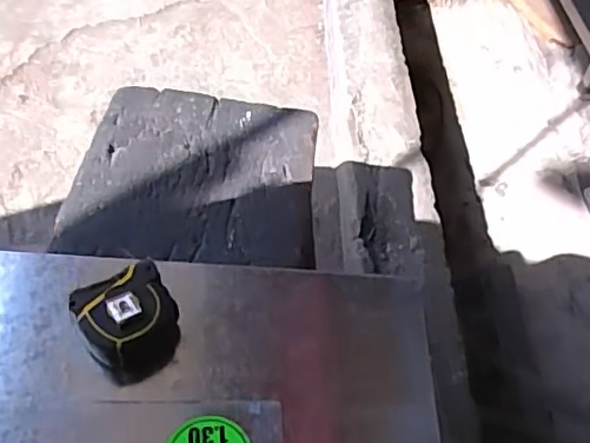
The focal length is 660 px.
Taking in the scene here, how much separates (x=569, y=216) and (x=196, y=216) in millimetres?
1286

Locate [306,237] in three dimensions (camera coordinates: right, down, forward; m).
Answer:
(0.012, 0.016, 0.663)

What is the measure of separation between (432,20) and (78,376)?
1.921 meters

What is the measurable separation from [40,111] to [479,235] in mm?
1042

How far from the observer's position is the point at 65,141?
1.322m

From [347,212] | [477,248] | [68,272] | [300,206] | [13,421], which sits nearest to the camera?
[13,421]

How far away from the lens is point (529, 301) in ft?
4.822

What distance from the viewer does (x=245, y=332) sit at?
1.913 feet

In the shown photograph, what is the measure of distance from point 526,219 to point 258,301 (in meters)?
1.229

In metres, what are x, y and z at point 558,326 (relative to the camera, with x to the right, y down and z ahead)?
(0.563, 0.225, 1.407)

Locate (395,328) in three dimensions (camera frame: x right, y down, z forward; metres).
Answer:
(0.090, 0.096, 0.594)

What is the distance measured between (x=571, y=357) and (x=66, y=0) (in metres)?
1.410

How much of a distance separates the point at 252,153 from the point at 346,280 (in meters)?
0.206

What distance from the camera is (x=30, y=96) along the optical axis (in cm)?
139.6

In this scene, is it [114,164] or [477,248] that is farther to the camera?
[477,248]

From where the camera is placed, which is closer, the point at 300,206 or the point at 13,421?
the point at 13,421

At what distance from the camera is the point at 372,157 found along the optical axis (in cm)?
119.5

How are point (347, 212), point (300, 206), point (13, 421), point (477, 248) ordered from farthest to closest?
point (477, 248), point (347, 212), point (300, 206), point (13, 421)

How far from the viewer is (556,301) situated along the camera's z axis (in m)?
1.485

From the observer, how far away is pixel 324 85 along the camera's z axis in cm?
148.5

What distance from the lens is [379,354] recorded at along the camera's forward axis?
1.897 ft

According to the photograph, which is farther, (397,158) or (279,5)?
(279,5)

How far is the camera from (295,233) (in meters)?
0.665
